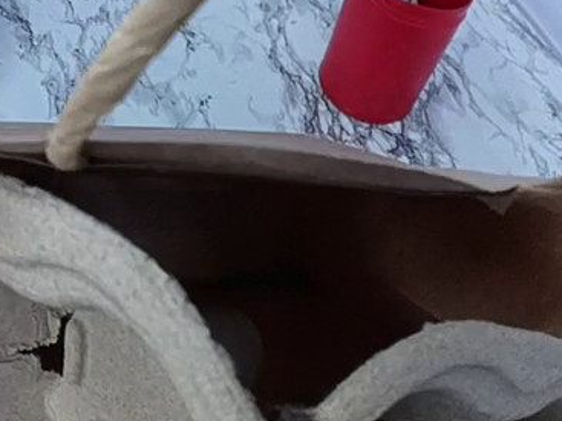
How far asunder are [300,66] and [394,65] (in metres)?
0.121

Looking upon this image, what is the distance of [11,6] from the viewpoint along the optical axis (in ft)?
1.645

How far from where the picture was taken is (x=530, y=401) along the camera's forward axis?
0.095 metres

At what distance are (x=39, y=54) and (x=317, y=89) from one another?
28.6cm

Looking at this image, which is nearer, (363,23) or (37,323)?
(37,323)

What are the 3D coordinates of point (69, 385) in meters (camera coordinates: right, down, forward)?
(-0.053, 0.045, 0.121)

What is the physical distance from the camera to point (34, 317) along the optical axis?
0.119 m

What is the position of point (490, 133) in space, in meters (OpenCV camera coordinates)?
(0.228, -0.081, 0.540)

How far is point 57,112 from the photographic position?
0.450m

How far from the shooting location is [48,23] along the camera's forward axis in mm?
499

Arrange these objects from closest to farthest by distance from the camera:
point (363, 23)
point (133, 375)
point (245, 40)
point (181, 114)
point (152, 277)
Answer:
point (152, 277)
point (133, 375)
point (363, 23)
point (181, 114)
point (245, 40)

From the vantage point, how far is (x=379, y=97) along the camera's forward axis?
478mm

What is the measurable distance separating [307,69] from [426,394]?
1.558 ft

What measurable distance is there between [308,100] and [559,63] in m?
0.383

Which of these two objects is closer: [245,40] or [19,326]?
[19,326]

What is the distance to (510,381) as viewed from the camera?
0.090 metres

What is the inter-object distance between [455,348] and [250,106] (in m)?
0.432

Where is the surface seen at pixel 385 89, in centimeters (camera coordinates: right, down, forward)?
(9.5, -10.9, 46.7)

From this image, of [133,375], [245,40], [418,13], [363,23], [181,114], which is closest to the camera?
[133,375]

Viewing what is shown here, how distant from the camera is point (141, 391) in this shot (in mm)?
114

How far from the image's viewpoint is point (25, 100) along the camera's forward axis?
1.477 feet

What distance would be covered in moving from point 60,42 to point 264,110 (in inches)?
8.78
